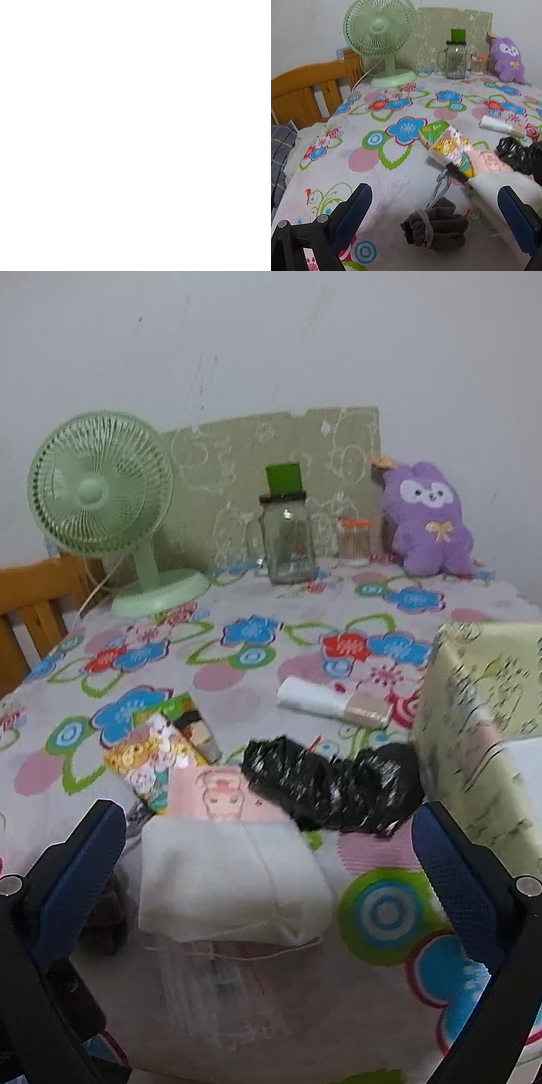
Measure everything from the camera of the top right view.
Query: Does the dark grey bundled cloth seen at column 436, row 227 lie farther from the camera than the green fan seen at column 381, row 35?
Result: nope
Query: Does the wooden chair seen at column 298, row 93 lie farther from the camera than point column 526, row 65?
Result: yep
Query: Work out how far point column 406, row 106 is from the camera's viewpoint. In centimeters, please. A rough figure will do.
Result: about 40cm
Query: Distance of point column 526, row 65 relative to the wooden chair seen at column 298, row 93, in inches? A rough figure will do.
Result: about 47in
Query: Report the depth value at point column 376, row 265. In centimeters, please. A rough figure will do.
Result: about 13cm
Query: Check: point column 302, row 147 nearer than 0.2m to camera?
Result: nope
